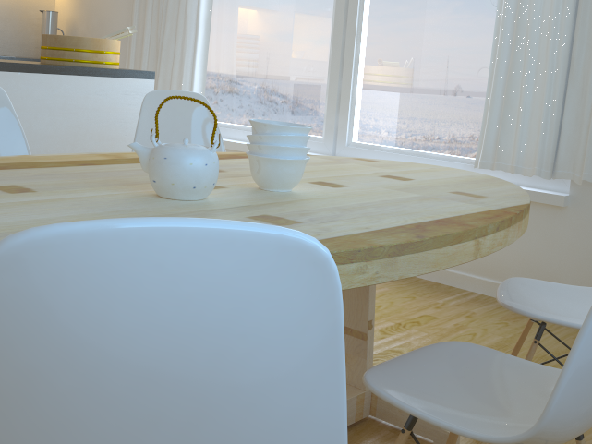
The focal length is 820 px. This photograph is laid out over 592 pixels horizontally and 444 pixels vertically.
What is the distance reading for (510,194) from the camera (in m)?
2.20

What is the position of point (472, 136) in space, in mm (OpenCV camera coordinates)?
(883, -432, 4114)

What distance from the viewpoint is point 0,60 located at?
3583 millimetres

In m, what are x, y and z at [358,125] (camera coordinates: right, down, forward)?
(0.35, -0.54, 4.54)

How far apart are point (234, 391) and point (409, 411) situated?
0.81 m

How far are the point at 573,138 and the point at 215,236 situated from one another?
10.9ft

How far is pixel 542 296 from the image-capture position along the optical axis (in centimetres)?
226

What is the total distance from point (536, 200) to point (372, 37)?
4.25ft

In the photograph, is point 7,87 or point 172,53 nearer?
point 7,87

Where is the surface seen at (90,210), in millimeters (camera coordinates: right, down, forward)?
(-374, -20, 1474)

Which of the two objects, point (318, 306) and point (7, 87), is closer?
point (318, 306)

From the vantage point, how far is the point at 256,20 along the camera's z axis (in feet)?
16.2

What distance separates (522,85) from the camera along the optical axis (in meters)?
3.71

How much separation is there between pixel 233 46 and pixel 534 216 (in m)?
2.21

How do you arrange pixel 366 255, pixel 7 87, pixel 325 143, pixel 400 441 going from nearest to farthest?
pixel 366 255, pixel 400 441, pixel 7 87, pixel 325 143

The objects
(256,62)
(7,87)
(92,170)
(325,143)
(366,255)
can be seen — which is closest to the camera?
(366,255)

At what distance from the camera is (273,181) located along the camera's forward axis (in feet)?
6.12

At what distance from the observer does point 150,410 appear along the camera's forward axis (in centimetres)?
61

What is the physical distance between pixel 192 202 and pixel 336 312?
1.04 metres

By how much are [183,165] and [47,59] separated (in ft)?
7.86

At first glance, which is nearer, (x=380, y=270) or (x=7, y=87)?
(x=380, y=270)

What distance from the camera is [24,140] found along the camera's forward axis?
101 inches

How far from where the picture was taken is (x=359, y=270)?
4.49 ft
